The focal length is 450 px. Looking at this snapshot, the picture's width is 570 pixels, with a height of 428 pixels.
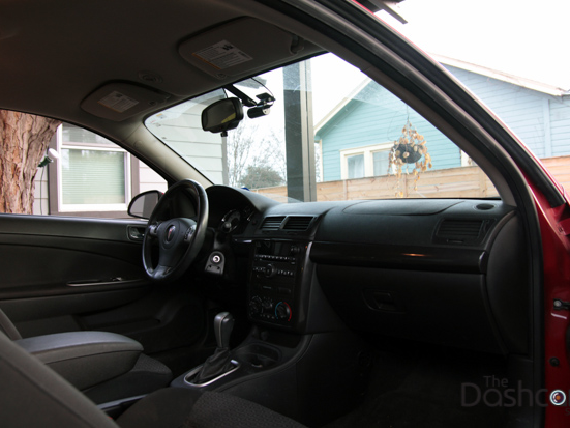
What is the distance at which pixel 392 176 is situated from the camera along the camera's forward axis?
212 cm

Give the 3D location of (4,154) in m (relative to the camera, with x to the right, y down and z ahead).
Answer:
(-2.02, -0.43, 3.27)

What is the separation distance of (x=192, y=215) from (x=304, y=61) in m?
1.03

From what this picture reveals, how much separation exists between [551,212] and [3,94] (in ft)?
8.13

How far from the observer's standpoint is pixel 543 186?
1390mm

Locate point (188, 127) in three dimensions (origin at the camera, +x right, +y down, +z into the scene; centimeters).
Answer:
(-60, -53, 280)

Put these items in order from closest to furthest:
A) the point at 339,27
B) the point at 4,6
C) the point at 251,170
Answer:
the point at 339,27 < the point at 4,6 < the point at 251,170

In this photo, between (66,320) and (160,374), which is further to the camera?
(66,320)

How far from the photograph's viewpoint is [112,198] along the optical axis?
4604mm

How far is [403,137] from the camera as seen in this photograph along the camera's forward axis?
2.03m

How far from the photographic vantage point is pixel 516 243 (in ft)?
4.85

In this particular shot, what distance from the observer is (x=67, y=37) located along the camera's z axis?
1.76 metres

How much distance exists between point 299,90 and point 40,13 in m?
1.27

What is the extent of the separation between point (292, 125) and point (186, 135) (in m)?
0.68

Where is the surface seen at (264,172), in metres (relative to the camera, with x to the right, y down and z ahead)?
(-0.13, -0.27, 2.90)

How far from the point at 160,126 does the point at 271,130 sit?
668 mm

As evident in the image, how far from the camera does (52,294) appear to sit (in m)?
2.28

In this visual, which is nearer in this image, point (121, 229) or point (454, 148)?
point (454, 148)

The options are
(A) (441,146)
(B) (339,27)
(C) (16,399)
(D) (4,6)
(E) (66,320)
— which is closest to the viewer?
(C) (16,399)

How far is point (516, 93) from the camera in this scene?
187cm

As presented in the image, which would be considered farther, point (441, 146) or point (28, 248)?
point (28, 248)

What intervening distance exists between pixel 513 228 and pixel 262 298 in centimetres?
111

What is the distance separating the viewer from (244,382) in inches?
70.9
